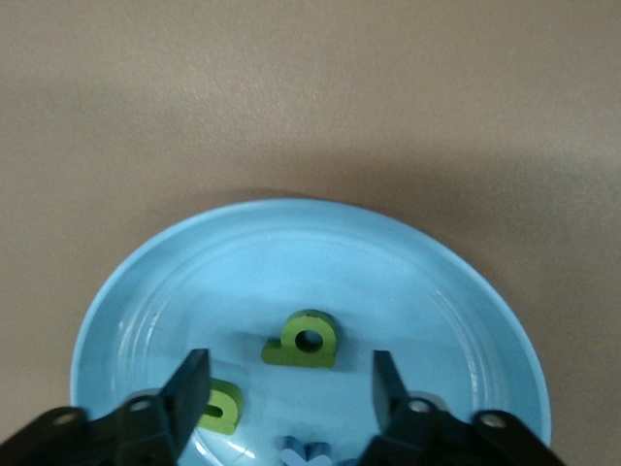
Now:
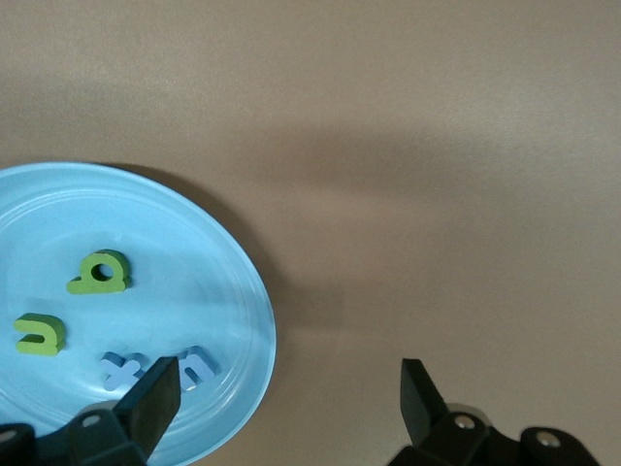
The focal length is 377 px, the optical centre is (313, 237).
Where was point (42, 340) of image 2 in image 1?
[219, 414]
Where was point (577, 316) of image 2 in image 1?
out of view
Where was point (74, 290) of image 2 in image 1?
[270, 360]
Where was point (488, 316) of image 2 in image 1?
out of view
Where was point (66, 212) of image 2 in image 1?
[274, 258]
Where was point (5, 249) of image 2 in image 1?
[194, 297]
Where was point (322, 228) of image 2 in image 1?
[612, 306]
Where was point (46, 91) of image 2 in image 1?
[274, 107]
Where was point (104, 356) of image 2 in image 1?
[286, 444]
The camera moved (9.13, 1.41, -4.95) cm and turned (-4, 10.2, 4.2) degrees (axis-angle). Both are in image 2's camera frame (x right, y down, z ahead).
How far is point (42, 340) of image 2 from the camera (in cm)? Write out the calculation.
Match in image 1: (219, 414)
Lens distortion: small
Corrected for the turn = (219, 414) rotated by (4, -10.2, -4.2) degrees = (161, 401)
Disparity in x = 161 − 42 = 119 px
Pixels from centre = 161 − 313 = -152 px
Depth = (focal length × move right − pixels from centre × move ahead) / disparity = (377 × 9.13 − (-152) × (-4.95)) / 119 = (3442.01 − 752.4) / 119 = 2689.61 / 119 = 22.6 cm
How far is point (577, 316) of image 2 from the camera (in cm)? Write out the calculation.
Match in image 1: out of view, so can't triangulate
Estimated depth ≈ 26.4 cm
